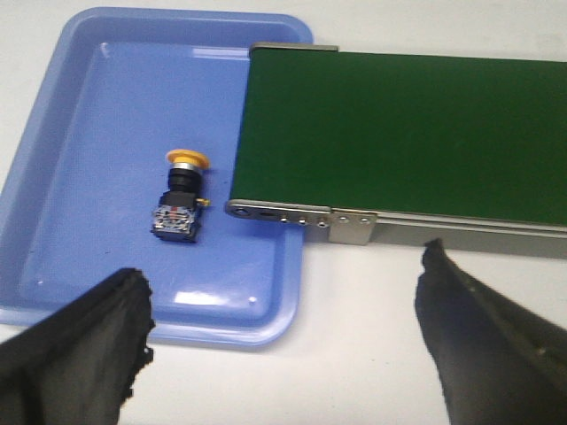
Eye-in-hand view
Input: Tell me how far into the scene point 147,110 sits, measured from the camera. (in cm)
Output: About 43.5 cm from the camera.
Input: Is point 7,289 or point 538,224 the nearer one?
Output: Point 538,224 is nearer.
Input: Okay, point 449,212 versus point 112,72: which one's closer to the camera?
Output: Point 449,212 is closer.
Input: Are the camera and point 390,252 separated by more than 90 cm?
Output: No.
Input: what is distance of point 322,312 to the camera
(in cm)
Output: Estimated at 35.4 cm.
Input: Distance between point 322,312 and point 390,252 please
(in cm)
Output: Estimated: 7.8 cm.
